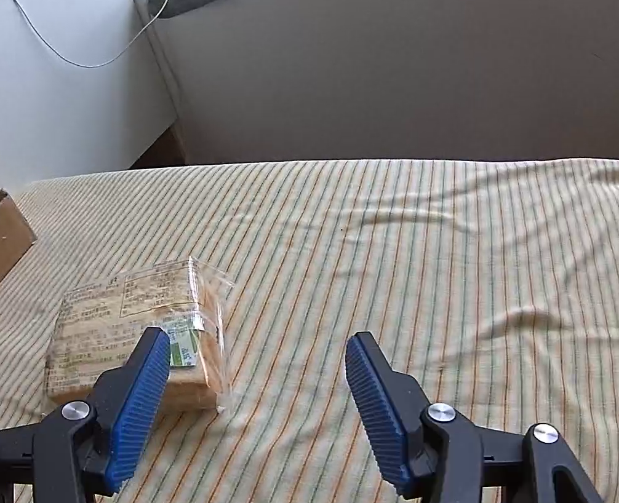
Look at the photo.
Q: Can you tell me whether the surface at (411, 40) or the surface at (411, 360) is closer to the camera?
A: The surface at (411, 360)
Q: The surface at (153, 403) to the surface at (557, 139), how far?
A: About 79.8 cm
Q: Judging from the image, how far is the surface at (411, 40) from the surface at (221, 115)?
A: About 44.3 cm
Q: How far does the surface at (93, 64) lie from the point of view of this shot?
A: About 55.6 cm
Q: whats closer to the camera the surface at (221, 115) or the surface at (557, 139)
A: The surface at (557, 139)
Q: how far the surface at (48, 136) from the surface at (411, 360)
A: About 61.9 cm
